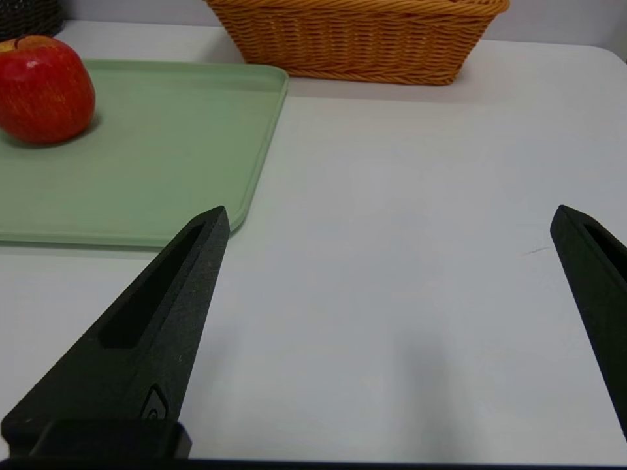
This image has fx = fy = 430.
What's the range from the camera to the surface at <456, 106>? In millimeters, please.
406
What's the range from the camera to the surface at <603, 250>? In millimeters, please.
93
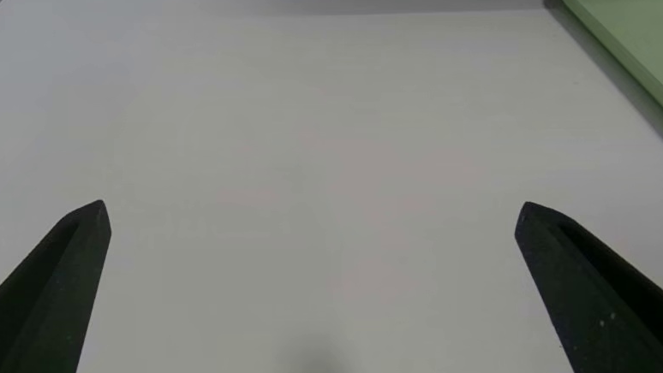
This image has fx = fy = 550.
What's the range from the camera to the surface at <248, 127>? In millimeters, please.
307
What's the range from the camera to the surface at <376, 285>? In millimeters, please.
226
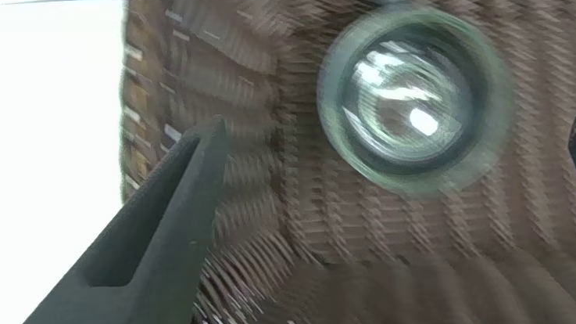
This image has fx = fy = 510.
What's the range from the camera to the surface at <452, 126>? In millimeters, please.
258
What's the range from the camera to the surface at <66, 34>? In millimeters, please.
330
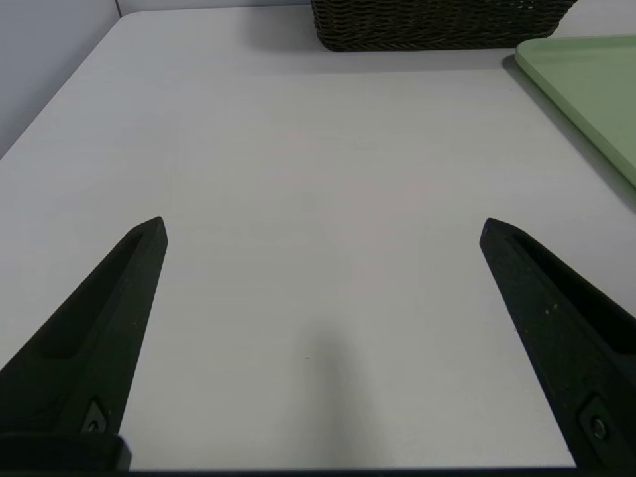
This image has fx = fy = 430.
What's the range from the camera to the surface at <534, 40>? In millimeters, please.
423
What's the range from the camera to the surface at <153, 168>? In millimeters, please.
299
